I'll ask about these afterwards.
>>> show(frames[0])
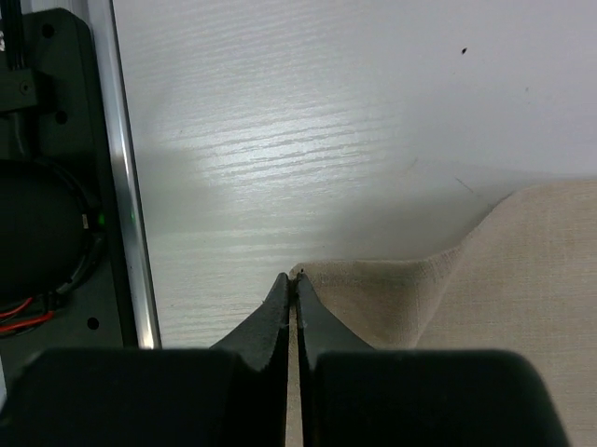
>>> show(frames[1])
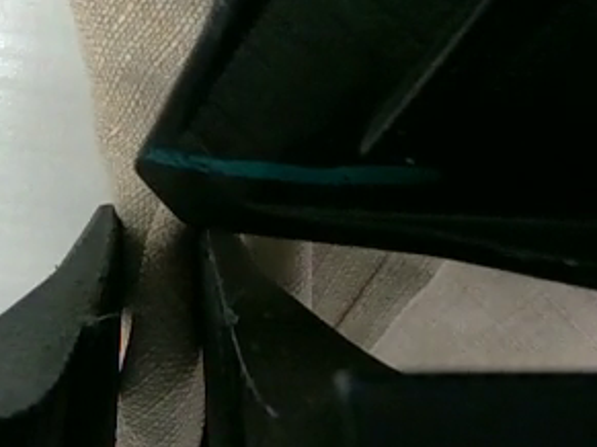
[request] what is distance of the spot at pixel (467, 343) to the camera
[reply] 18.2 centimetres.
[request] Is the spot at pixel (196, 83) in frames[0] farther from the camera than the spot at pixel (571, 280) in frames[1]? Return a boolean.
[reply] True
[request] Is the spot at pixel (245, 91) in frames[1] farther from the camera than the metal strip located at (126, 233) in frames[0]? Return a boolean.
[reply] False
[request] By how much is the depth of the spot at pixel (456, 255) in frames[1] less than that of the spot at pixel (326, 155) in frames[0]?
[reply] 8.6 centimetres.
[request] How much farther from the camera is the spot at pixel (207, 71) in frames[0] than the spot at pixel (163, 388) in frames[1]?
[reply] 3.3 centimetres.
